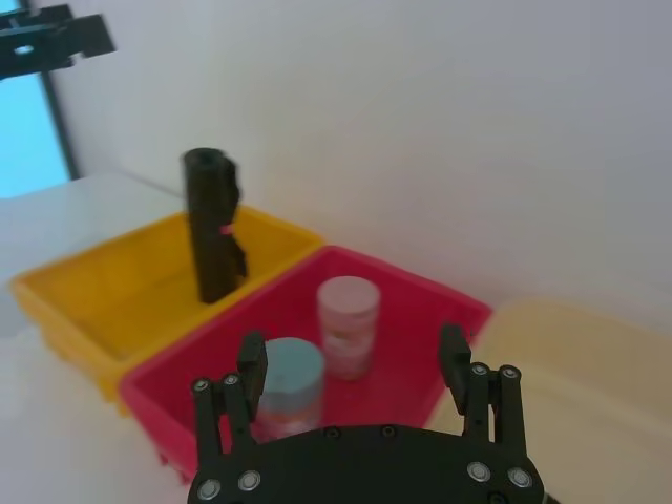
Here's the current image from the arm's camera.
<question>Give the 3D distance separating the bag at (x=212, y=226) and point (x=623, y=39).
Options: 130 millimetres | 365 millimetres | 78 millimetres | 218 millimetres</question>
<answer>365 millimetres</answer>
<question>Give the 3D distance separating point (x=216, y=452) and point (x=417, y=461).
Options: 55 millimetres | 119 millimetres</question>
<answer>55 millimetres</answer>
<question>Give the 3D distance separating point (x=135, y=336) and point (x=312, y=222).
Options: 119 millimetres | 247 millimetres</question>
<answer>247 millimetres</answer>
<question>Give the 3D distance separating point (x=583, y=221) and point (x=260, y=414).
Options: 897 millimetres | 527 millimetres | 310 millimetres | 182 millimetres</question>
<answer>310 millimetres</answer>
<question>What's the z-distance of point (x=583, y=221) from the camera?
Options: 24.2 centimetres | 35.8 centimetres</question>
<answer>35.8 centimetres</answer>
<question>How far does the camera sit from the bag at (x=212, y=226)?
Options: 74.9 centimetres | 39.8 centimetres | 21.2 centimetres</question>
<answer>39.8 centimetres</answer>
